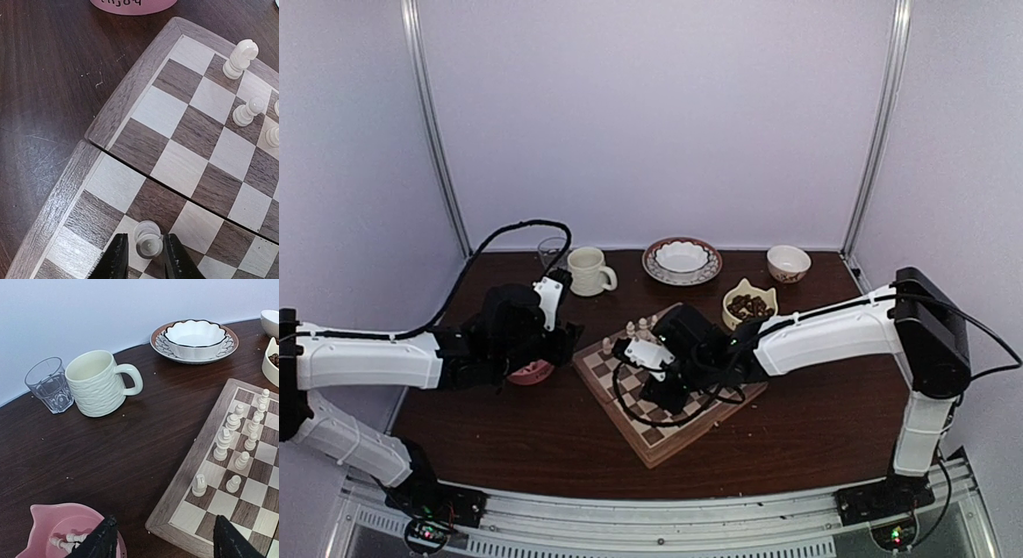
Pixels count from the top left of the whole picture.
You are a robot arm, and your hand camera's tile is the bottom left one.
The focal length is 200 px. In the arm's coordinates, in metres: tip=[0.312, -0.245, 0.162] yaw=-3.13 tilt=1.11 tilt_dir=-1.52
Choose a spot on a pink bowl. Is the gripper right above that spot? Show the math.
Pink bowl: pixel (43, 527)
Spot straight below the gripper: (174, 543)
Error right in the image: about -0.171 m
Error up in the image: about 0.003 m
Image right, in the arm's axes = (cos(yaw), sin(yaw)) = (cos(-3.13), sin(-3.13)) = (-1.000, -0.012)
Image up, in the arm's axes = (-sin(yaw), cos(yaw)) = (0.012, -1.000)
Move = error right * image right + error up * image up = -0.171 * (-1.000, -0.012) + 0.003 * (0.012, -1.000) = (0.171, -0.001) m
Target = tip + move = (0.312, -0.245) + (0.171, -0.001) = (0.483, -0.246) m
Length of the move = sqrt(0.171^2 + (-0.001)^2) = 0.171 m
Lined up (within 0.02 m)? 0.171 >= 0.02, so no
